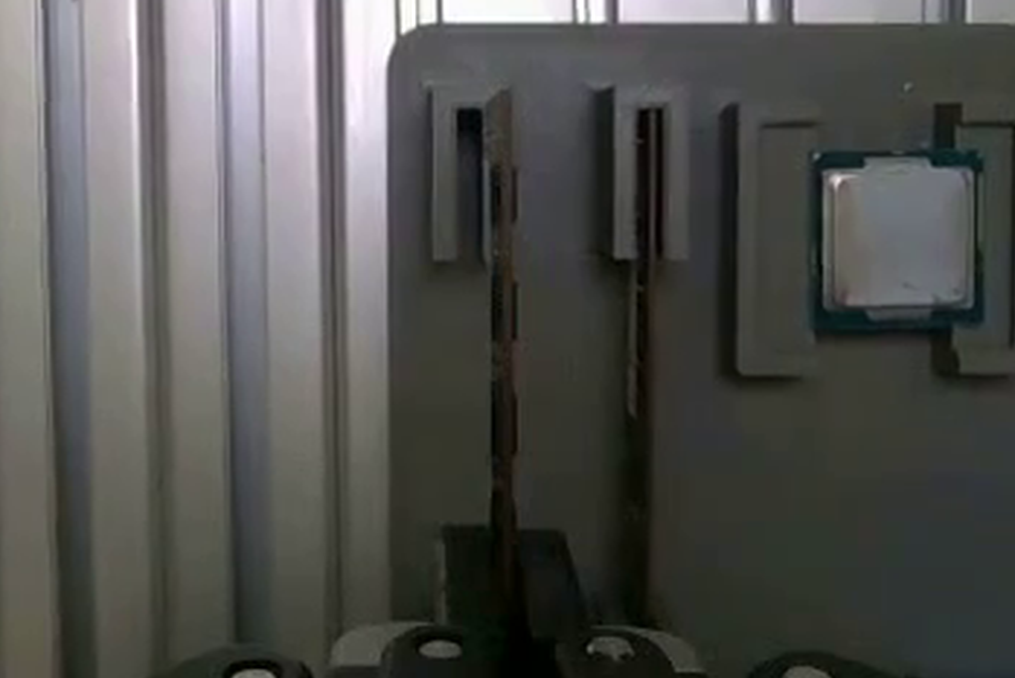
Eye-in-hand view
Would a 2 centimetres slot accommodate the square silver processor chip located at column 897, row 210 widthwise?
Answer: no
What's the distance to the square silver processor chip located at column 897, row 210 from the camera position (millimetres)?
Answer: Depth: 236 millimetres.
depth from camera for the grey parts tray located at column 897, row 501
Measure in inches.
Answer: Roughly 10 inches from the viewpoint.
